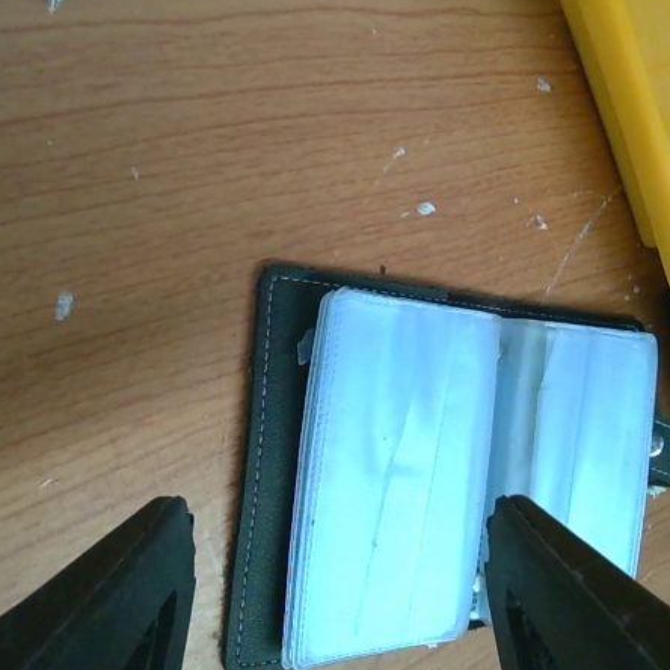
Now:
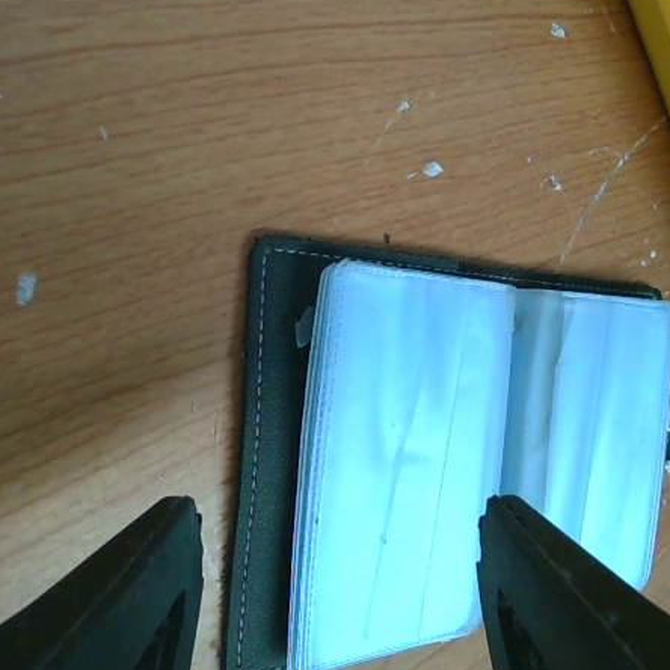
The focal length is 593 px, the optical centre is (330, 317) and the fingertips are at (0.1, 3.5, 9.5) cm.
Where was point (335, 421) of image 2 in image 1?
[331, 432]
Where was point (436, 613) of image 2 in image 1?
[423, 617]
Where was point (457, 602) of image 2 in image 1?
[444, 608]
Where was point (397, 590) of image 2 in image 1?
[386, 592]
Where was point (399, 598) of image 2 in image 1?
[388, 600]
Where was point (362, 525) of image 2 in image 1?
[355, 529]
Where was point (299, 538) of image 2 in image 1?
[295, 538]
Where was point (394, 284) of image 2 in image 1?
[388, 311]
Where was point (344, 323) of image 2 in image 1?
[342, 344]
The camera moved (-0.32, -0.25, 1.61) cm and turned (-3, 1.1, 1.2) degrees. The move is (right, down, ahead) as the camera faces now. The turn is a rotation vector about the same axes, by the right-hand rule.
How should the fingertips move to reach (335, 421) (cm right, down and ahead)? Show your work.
Match in image 1: (331, 432)
Lens distortion: small
With the camera's turn undone = (331, 432) rotated by (3, -1.1, -1.2) degrees = (322, 400)
Disparity in y = 400 - 421 = -21 px
Pixels from centre = 400 - 317 = 83 px
Depth = (focal length * move down - pixels from centre * move ahead) / disparity = (593 * (-0.25) - 83 * 1.61) / (-21) = (-148.25 - 133.63) / (-21) = -281.88 / (-21) = 13.4 cm
Right of the camera = (x - centre x) * depth / focal length = (335 - 330) * 13.4 / 593 = 0.1 cm
Down from the camera = (y - centre y) * depth / focal length = (421 - 317) * 13.4 / 593 = 2.4 cm
Offset = (right, down, depth) - fingertips = (0.1, 2.4, 13.4) - (0.1, 3.5, 9.5) = (0.0, -1.1, 3.9) cm
Would closing now pinch that exact spot? no
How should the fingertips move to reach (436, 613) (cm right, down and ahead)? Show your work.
Match in image 1: (423, 617)
Lens distortion: small
With the camera's turn undone = (423, 617) rotated by (3, -1.1, -1.2) degrees = (415, 576)
Disparity in y = 576 - 613 = -37 px
Pixels from centre = 576 - 317 = 259 px
Depth = (focal length * move down - pixels from centre * move ahead) / disparity = (593 * (-0.25) - 259 * 1.61) / (-37) = (-148.25 - 416.99) / (-37) = -565.24 / (-37) = 15.3 cm
Right of the camera = (x - centre x) * depth / focal length = (436 - 330) * 15.3 / 593 = 2.7 cm
Down from the camera = (y - centre y) * depth / focal length = (613 - 317) * 15.3 / 593 = 7.6 cm
Offset = (right, down, depth) - fingertips = (2.7, 7.6, 15.3) - (0.1, 3.5, 9.5) = (2.6, 4.1, 5.8) cm
Would closing now pinch that exact spot? no
